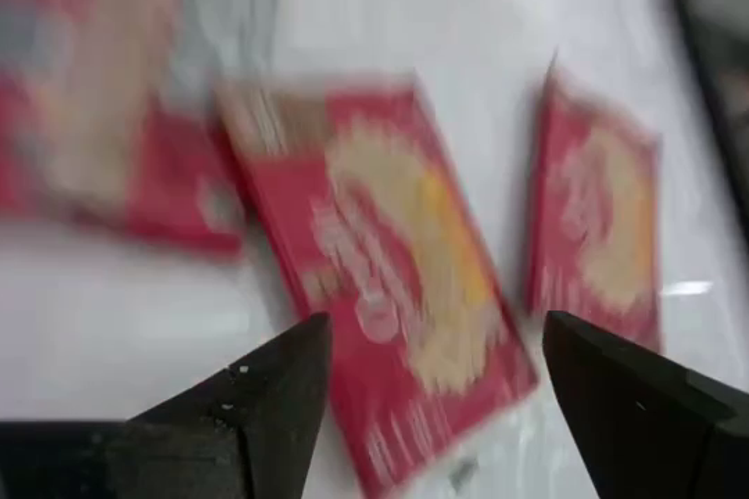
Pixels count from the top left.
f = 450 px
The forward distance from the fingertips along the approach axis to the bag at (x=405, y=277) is 49 millimetres.
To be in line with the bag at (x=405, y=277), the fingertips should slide 6 millimetres to the left.
